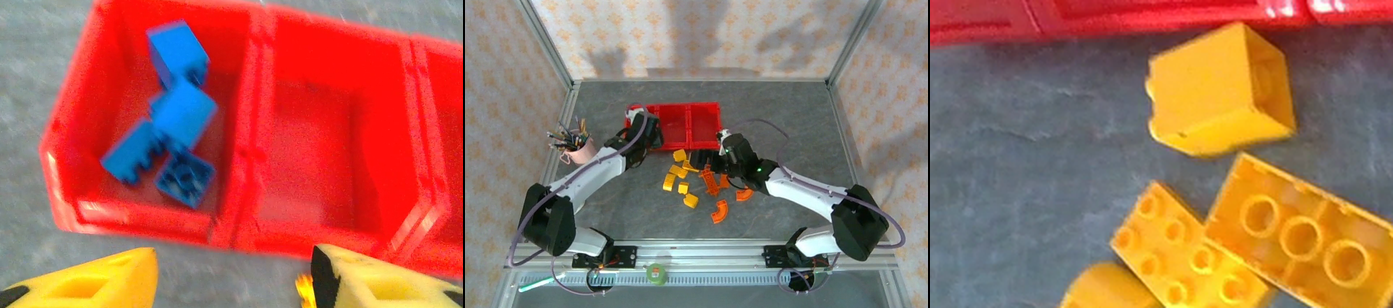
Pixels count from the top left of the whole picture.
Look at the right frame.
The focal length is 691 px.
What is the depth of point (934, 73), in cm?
39.5
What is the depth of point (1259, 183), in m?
0.223
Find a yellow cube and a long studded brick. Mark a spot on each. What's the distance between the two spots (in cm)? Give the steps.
Yellow cube: pixel (1219, 90), depth: about 22.7 cm
Long studded brick: pixel (1312, 241), depth: about 21.1 cm
Difference in the image plane: about 5.5 cm
Depth difference = 22.7 - 21.1 = 1.6 cm
Total distance = sqrt(difference in the image plane^2 + depth difference^2) = sqrt(5.5^2 + 1.6^2) = 5.7 cm
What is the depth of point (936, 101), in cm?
38.7
